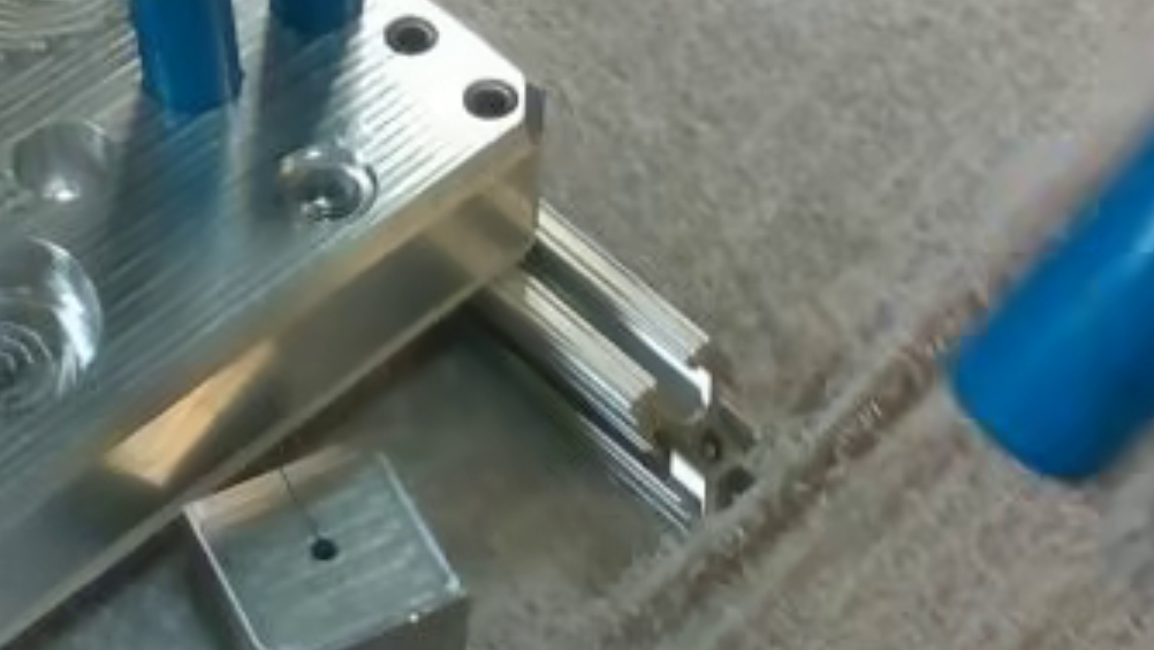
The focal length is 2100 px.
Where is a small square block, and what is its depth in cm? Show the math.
Position in the image: (323, 572)
Edge pixels: (229, 632), (434, 540)
Size in the image = √((434 − 229)² + (632 − 540)²) = 225 px
Real size ≈ 4.0 cm
Distance = focal length × real size / size in the image = 2100 × 4.0 / 225 = 37.3 cm
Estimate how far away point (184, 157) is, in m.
0.385
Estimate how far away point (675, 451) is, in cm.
41.2
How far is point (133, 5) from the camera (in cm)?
37.5
